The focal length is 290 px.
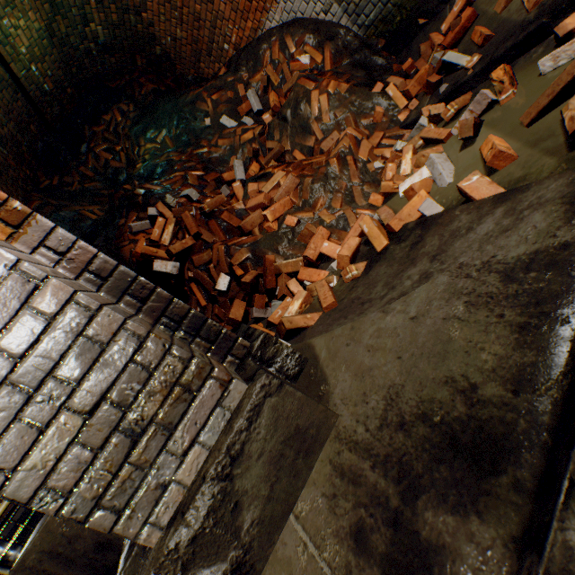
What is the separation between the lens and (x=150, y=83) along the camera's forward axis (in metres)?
5.85

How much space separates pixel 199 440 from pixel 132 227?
3.02 m

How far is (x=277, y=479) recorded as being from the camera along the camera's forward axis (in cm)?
114

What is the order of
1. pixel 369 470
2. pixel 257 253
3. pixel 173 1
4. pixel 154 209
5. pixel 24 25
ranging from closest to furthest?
pixel 369 470, pixel 257 253, pixel 154 209, pixel 24 25, pixel 173 1

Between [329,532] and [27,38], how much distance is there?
6677 mm

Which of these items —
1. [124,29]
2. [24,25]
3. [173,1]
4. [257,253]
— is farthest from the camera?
[124,29]

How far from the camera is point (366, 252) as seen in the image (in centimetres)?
208

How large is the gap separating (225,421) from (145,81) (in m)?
7.24

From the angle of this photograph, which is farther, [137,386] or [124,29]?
[124,29]

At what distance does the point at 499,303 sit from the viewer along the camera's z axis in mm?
1011

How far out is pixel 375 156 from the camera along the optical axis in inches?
121

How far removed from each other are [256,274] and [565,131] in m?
2.23

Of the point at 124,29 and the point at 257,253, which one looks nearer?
the point at 257,253

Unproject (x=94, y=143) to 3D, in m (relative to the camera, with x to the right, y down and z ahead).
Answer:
(-3.85, -2.88, 5.74)

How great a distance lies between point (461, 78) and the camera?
2545mm

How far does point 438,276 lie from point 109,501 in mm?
1561

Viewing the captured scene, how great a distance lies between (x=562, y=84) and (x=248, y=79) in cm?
429

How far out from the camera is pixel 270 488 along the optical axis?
3.69 feet

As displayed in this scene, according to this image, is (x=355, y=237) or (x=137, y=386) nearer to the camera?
(x=137, y=386)

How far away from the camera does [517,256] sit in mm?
1060

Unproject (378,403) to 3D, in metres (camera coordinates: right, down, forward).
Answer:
(0.36, 0.46, 1.15)

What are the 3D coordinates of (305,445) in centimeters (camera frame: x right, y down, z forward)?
(8, 65, 119)

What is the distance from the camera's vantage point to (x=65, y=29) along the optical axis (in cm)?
462
